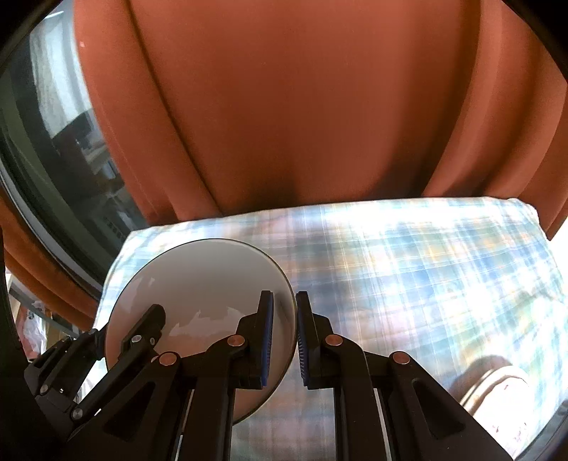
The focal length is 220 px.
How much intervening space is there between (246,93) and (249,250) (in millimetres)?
226

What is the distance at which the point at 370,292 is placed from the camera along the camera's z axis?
0.291 meters

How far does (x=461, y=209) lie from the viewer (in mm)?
355

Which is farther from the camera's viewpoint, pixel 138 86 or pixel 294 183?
pixel 294 183

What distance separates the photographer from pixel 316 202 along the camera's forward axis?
16.34 inches

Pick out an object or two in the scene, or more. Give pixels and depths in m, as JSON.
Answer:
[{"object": "white bowl", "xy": [202, 284], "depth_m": 0.142}]

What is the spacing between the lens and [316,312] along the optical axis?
28.3 centimetres

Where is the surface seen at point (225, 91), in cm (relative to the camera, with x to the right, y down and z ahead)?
(-7.3, -19.5, 22.4)

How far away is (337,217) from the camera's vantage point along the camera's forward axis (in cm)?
38.0

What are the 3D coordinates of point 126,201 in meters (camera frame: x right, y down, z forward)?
(-1.278, -0.347, 1.450)

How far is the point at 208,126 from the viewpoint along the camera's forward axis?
0.866ft

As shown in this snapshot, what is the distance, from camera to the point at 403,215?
36.7 centimetres

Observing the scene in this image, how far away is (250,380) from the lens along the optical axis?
0.064 metres

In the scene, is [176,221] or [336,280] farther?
[176,221]

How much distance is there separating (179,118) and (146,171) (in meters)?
0.143

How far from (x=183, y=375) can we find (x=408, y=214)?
1.390 ft

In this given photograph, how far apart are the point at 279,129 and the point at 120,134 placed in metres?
0.274

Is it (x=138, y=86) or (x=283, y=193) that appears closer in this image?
(x=138, y=86)
